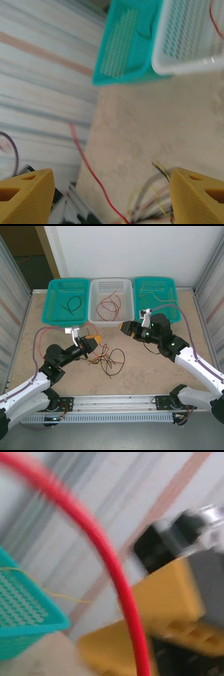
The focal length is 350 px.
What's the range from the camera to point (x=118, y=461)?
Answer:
The scene depth at point (x=118, y=461) is 854 millimetres.
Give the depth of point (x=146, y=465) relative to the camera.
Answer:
The depth of point (x=146, y=465) is 825 millimetres.
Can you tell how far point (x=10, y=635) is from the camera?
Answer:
Measured from the camera, point (x=10, y=635) is 442 millimetres away.
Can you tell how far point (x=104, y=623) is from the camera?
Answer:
The image puts point (x=104, y=623) at a depth of 827 millimetres.
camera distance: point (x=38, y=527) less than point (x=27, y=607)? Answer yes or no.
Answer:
No
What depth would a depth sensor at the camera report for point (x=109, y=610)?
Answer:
Point (x=109, y=610) appears at a camera distance of 825 millimetres.
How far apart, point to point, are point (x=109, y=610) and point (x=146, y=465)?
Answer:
The distance of point (x=109, y=610) from point (x=146, y=465) is about 352 millimetres.
